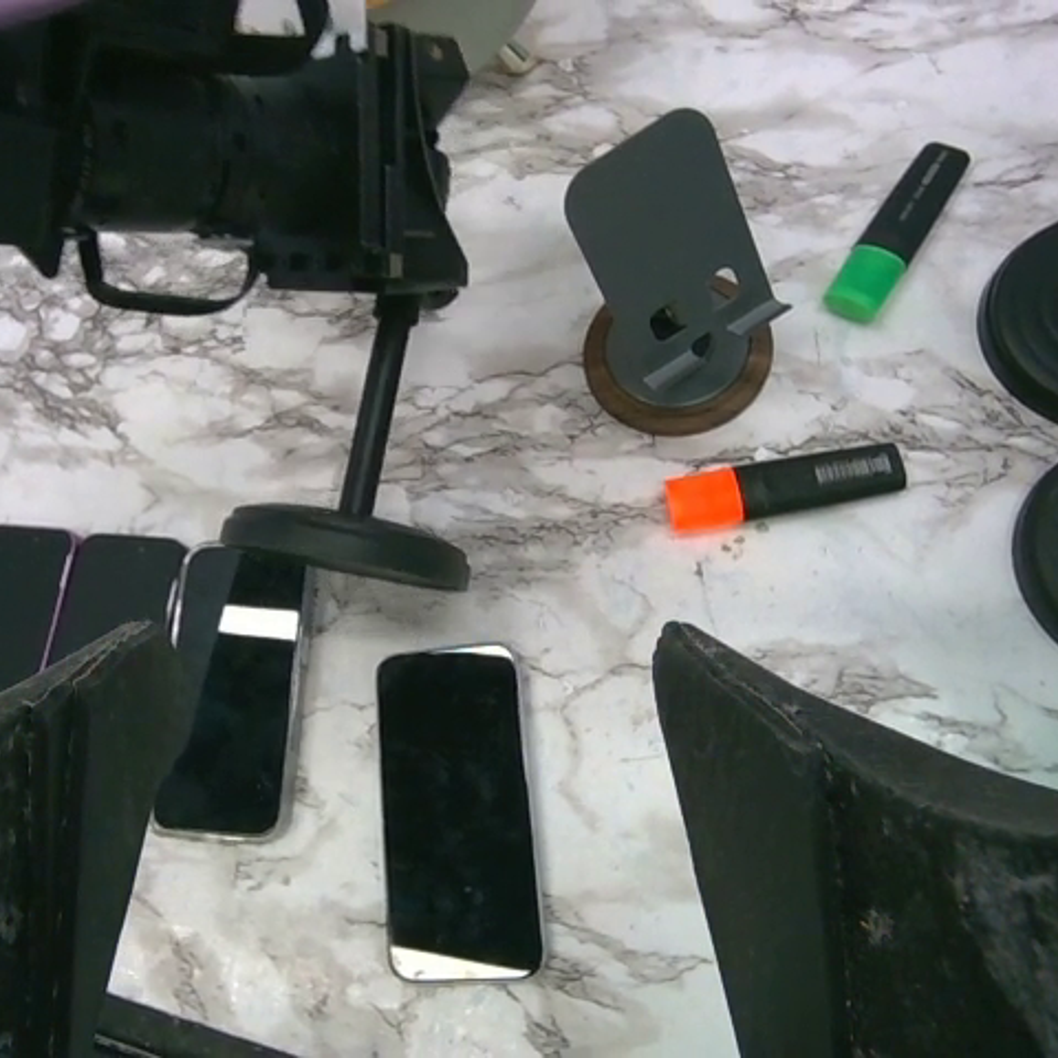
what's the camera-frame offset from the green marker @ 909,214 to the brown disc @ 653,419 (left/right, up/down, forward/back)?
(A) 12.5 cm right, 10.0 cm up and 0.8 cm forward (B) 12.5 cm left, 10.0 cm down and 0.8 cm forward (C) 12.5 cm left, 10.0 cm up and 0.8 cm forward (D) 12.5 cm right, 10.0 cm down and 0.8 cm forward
(B)

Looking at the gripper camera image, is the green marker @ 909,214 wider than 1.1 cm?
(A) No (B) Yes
(B)

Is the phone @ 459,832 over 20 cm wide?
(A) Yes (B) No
(B)

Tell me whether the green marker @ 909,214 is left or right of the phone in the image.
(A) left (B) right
(B)

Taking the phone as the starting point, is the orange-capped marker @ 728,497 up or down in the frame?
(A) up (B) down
(A)

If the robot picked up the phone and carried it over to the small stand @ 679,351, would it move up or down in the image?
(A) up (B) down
(A)

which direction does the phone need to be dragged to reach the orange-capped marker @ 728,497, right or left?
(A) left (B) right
(B)

